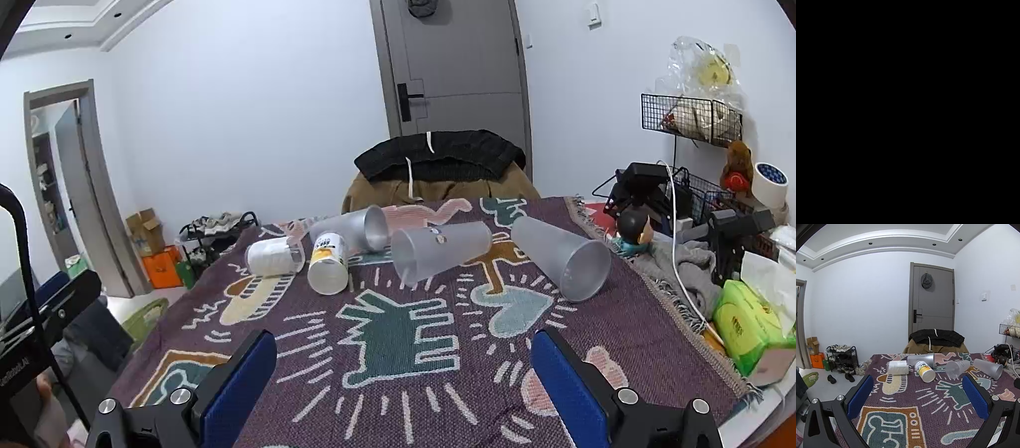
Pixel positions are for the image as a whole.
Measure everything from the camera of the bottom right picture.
[request] the labelled cup at [924, 370] broader than 13 cm
[reply] No
